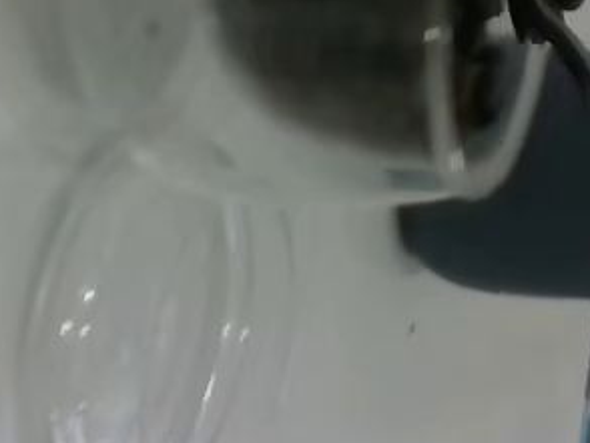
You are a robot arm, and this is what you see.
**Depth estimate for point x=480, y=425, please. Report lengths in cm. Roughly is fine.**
Roughly 63 centimetres

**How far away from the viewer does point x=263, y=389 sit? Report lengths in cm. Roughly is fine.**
Roughly 36 centimetres

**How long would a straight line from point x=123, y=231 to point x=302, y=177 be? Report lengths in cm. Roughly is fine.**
Roughly 5 centimetres

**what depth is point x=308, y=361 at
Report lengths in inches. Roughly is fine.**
Roughly 15 inches

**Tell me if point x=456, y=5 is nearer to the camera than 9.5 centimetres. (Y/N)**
N

